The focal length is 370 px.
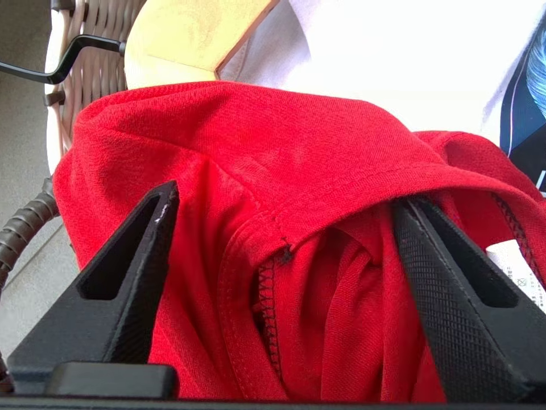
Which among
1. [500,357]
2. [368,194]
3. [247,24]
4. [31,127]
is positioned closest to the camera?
[500,357]

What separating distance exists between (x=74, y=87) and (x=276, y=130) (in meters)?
0.13

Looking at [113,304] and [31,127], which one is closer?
[113,304]

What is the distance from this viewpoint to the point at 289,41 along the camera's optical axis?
19.7 cm

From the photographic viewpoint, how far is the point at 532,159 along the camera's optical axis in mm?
177

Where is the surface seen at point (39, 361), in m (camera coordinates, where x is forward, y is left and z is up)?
(0.063, 0.041, -0.027)

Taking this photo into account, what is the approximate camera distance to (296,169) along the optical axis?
123mm

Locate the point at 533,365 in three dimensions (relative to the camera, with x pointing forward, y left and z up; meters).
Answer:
(0.068, -0.046, -0.028)

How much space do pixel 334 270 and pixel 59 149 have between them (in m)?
0.16

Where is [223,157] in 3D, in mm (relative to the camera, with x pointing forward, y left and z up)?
(132, 18, 17)

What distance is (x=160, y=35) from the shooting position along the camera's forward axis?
18.2cm

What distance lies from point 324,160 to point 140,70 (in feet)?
0.40

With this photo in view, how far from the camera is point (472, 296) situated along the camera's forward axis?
82mm

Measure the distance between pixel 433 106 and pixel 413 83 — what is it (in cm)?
1.4

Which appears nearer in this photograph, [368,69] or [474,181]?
[474,181]

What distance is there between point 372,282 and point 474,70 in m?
0.11

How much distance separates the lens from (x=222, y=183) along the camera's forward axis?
131 millimetres

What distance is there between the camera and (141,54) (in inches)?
7.33

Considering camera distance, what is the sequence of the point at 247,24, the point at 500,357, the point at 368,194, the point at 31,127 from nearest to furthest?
the point at 500,357
the point at 368,194
the point at 247,24
the point at 31,127

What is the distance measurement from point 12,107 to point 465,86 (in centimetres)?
54.3

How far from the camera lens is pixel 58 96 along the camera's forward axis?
18.3cm

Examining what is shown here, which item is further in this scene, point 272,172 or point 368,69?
point 368,69

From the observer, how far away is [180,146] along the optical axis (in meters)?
0.13
